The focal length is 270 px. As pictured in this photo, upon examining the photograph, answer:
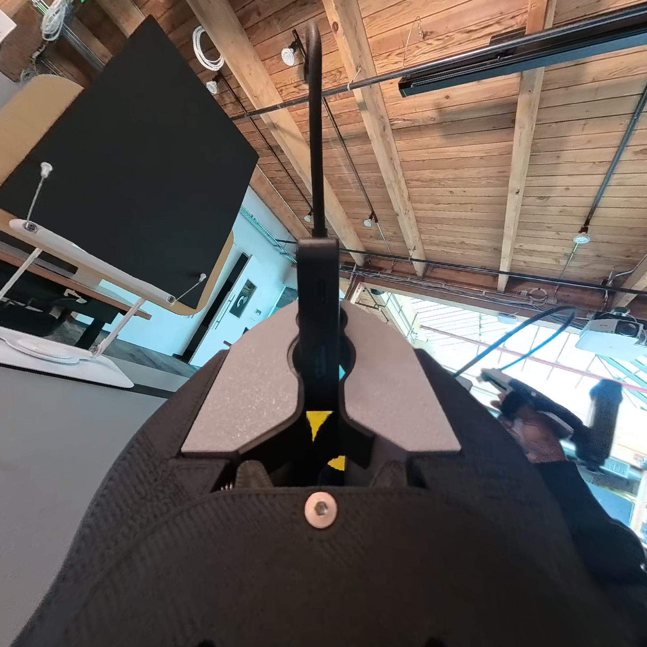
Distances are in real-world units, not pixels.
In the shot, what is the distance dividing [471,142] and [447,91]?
1.695 ft

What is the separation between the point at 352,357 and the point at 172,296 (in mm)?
487

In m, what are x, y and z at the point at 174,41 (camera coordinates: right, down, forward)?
(-1.684, -3.187, 3.065)

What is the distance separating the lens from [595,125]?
6.736 ft

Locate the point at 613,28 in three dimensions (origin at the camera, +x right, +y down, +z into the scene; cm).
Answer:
(145.9, -148.3, 136.6)

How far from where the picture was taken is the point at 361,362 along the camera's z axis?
0.089 meters

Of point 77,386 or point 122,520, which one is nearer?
point 122,520

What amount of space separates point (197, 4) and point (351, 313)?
3.633 meters

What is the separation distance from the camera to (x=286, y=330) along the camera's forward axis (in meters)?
0.104

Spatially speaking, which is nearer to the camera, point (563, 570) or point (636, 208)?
point (563, 570)

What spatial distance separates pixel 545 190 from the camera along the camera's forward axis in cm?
267.1

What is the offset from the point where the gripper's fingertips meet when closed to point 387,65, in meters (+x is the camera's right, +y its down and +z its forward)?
(0.548, -2.202, 2.183)

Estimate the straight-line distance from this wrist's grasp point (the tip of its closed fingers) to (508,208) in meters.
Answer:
3.371

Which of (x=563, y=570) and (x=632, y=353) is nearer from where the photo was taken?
(x=563, y=570)

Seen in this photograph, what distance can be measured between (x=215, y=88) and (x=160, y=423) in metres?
4.242

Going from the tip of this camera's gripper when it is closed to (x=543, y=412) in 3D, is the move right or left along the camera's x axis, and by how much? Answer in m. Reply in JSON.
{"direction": "right", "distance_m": 0.326}

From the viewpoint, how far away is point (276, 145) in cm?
386.1

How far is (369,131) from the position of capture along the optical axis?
266.0 cm

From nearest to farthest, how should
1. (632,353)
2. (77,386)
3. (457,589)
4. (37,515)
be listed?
(457,589) < (37,515) < (77,386) < (632,353)

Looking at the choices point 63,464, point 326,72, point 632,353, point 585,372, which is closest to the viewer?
point 63,464

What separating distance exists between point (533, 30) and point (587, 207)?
1816 mm

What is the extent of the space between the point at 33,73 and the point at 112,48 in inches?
77.79

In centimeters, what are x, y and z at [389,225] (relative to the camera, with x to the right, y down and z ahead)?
(104.3, -156.3, 432.0)

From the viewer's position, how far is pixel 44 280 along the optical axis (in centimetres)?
131.6

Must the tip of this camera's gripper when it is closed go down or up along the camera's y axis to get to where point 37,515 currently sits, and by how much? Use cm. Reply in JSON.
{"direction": "down", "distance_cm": 13.2}

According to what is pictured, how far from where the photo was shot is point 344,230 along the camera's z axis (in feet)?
15.427

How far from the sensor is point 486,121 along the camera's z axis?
2.368m
